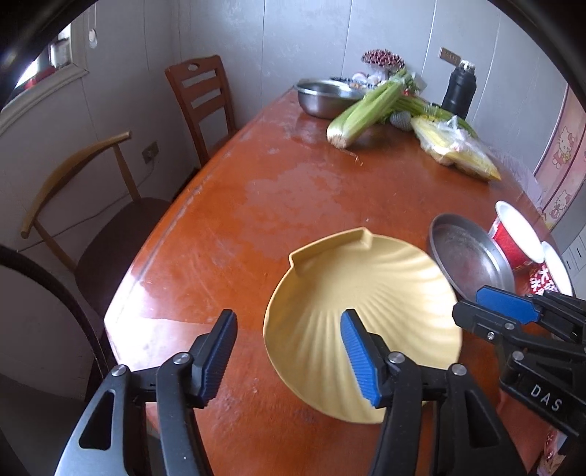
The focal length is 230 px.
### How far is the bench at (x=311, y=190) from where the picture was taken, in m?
It's about 0.256 metres away.

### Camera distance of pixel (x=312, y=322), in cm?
Approximately 15.6 centimetres.

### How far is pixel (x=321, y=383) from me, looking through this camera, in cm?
Close to 12.6 centimetres.

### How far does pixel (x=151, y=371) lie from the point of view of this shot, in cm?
6.9 centimetres.

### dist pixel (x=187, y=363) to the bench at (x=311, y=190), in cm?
It comes to 22.8 centimetres.

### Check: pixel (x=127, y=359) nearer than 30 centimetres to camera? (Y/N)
Y

